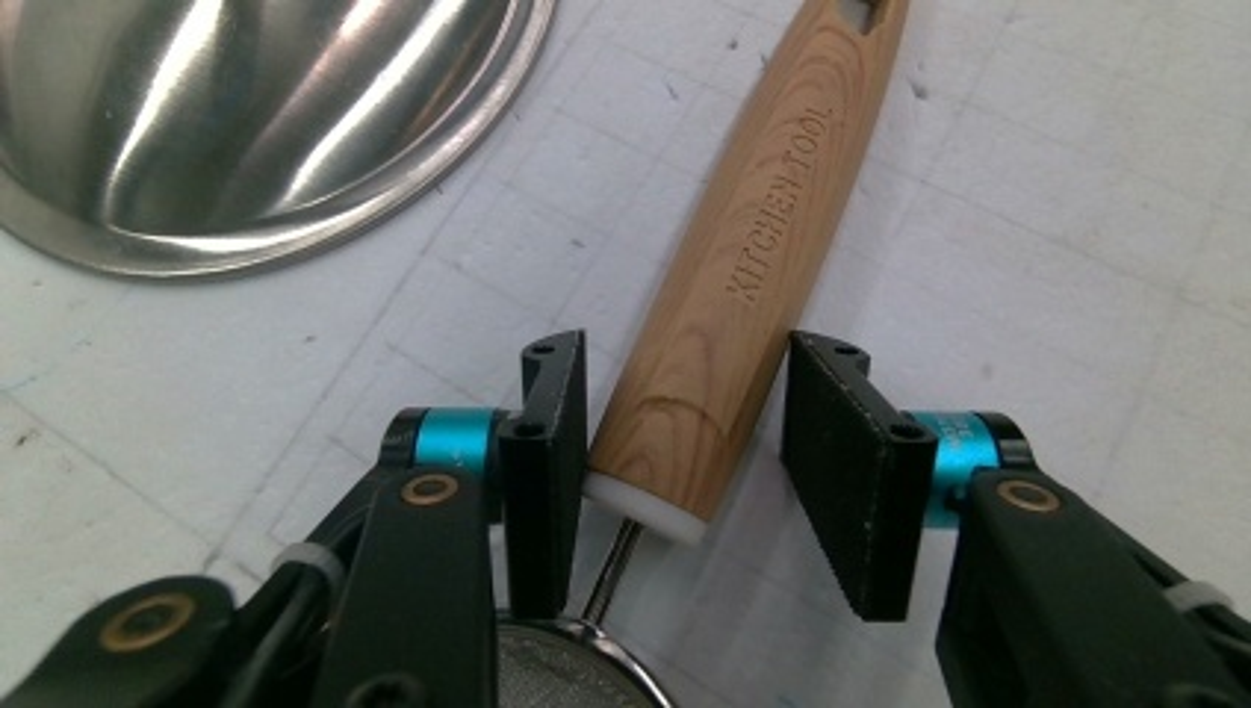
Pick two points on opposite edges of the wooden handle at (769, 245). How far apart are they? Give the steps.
True size ≈ 2.3 cm
Opposite edges: (695, 213), (819, 268)
Size in the image = √((819 - 695)² + (268 - 213)²) = 136 px
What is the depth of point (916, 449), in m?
0.069
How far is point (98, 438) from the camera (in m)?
0.121
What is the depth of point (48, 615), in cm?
11.2
